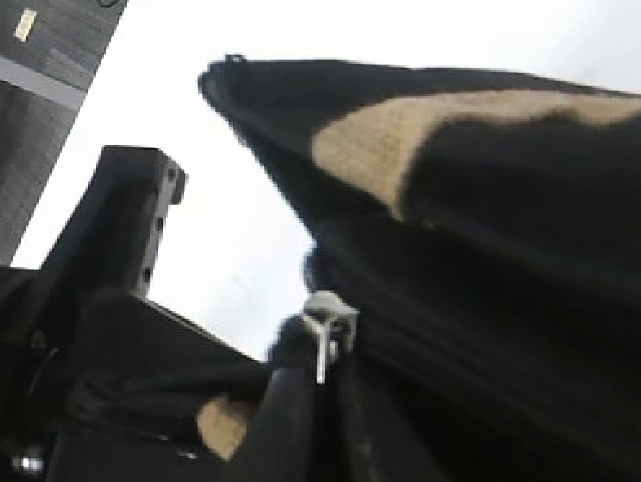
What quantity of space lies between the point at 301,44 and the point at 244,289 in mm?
149

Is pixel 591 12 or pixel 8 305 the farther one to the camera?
pixel 591 12

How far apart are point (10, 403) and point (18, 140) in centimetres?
245.9

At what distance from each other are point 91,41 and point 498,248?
8.122 ft

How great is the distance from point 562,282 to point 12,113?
2.67m

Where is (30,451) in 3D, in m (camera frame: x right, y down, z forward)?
(-0.069, 0.050, 0.191)

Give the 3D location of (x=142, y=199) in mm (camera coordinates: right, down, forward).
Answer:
(-50, -12, 226)

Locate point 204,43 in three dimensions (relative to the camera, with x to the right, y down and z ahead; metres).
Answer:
(-0.079, -0.135, 0.554)

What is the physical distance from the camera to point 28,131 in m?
2.44

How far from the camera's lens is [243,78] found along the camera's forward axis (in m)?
0.16

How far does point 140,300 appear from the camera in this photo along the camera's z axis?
19.8cm

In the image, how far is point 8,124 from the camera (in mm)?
2549

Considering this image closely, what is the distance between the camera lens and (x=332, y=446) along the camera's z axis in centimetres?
10.9

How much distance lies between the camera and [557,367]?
10.8 cm

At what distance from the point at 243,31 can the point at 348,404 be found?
17.83 inches

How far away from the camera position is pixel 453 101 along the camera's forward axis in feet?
0.43

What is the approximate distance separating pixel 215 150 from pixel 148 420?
361 millimetres

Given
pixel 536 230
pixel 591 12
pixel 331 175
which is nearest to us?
pixel 536 230

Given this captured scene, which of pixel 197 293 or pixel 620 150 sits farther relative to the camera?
pixel 197 293

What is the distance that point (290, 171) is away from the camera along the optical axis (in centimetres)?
14.8

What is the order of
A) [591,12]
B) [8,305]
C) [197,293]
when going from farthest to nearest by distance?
1. [197,293]
2. [591,12]
3. [8,305]

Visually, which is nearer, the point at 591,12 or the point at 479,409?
the point at 479,409

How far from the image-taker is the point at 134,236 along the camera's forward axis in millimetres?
223
